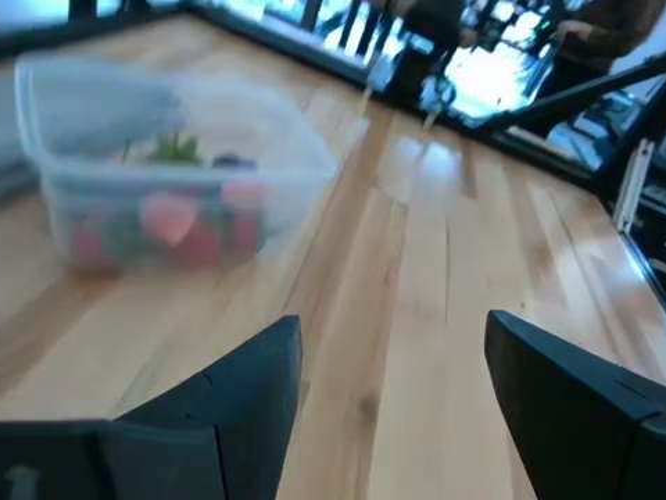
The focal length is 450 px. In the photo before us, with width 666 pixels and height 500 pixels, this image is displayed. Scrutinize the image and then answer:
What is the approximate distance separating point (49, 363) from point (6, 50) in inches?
13.90

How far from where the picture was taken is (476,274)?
1.369ft

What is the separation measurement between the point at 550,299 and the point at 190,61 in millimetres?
506

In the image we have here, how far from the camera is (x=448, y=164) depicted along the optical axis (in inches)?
23.83

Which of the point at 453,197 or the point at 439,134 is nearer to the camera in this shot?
the point at 453,197

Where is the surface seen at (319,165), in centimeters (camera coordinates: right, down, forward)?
(-0.9, -5.6, 30.4)

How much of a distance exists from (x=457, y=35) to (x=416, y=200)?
30.3 cm

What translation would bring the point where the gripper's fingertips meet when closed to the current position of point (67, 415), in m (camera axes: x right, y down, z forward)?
(-0.136, 0.056, 0.100)

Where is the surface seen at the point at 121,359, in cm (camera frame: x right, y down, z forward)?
(-11.1, 5.7, 23.9)

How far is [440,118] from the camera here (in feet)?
2.37

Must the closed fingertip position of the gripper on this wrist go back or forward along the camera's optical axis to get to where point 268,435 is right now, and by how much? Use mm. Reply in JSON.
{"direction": "back", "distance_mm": 30}

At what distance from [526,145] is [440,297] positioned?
19.33 inches

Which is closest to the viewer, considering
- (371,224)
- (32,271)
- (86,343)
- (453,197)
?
(86,343)

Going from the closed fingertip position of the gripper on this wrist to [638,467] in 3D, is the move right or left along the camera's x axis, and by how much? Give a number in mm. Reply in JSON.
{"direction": "right", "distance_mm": 24}

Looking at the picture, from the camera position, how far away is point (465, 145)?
696mm

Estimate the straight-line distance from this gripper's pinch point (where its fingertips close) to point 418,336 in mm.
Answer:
228

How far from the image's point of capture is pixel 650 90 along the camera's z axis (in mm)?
636

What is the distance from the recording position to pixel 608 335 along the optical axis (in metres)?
0.41

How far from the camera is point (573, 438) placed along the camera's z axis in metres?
0.07

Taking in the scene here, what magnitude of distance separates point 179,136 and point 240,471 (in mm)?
319

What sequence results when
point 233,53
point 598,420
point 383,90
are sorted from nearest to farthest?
point 598,420
point 233,53
point 383,90

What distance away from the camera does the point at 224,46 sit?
659 millimetres

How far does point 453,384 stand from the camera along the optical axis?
0.990 ft

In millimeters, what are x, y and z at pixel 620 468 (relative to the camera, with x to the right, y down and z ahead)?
(39, 29, 58)

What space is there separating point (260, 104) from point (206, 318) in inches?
6.83

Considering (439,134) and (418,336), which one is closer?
(418,336)

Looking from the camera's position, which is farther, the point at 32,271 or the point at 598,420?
the point at 32,271
